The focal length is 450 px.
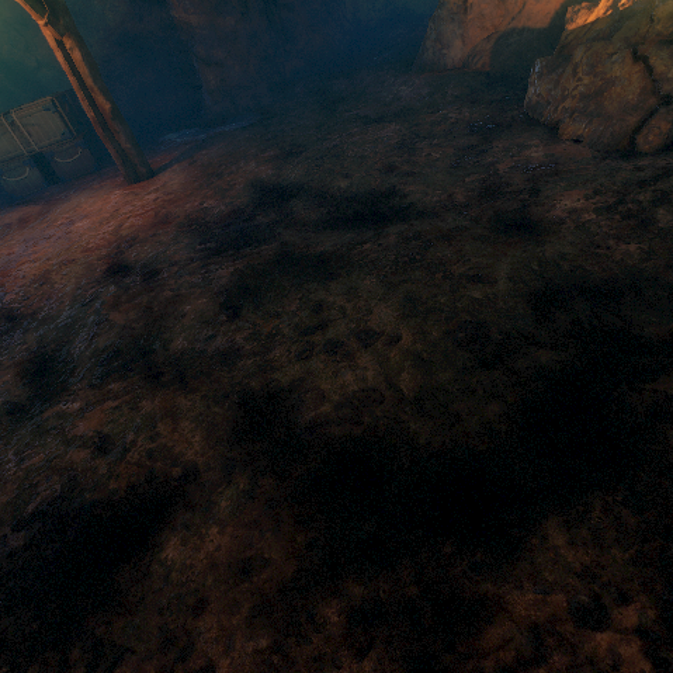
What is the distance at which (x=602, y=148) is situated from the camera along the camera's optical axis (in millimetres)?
4650

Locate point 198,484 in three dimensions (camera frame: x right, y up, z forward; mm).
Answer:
(-857, -909, 2813)

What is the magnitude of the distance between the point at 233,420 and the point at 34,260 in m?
5.58

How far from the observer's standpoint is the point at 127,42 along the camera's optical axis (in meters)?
12.2

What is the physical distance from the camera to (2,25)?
11699 mm

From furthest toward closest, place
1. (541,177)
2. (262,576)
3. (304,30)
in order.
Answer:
(304,30) > (541,177) > (262,576)

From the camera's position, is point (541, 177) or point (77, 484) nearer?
point (77, 484)

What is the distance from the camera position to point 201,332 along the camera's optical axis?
4007 mm

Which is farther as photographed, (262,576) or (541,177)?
(541,177)

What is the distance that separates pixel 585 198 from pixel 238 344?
3.24 metres

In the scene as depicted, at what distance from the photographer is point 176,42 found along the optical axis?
1169 centimetres

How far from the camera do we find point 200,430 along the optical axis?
3.13 meters

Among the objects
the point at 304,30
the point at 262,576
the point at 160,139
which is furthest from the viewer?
the point at 304,30

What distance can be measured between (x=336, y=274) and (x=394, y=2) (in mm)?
16689

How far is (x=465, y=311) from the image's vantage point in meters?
3.19

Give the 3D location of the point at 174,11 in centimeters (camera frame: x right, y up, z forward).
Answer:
(-379, 761, 1017)

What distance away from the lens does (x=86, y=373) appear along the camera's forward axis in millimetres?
4022

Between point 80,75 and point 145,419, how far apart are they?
740cm

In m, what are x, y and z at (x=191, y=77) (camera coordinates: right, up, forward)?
(-4.14, 7.40, 12.48)

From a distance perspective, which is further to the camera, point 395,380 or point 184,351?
point 184,351

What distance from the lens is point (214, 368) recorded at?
3.57 meters

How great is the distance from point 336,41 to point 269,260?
1272 cm

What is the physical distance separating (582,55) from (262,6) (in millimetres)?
9734
